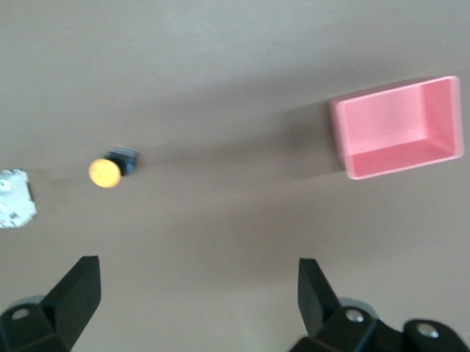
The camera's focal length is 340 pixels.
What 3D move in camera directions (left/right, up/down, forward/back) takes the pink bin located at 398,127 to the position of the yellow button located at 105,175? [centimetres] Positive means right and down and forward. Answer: [-41.5, 6.6, -5.0]
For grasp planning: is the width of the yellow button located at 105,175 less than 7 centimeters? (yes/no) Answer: yes
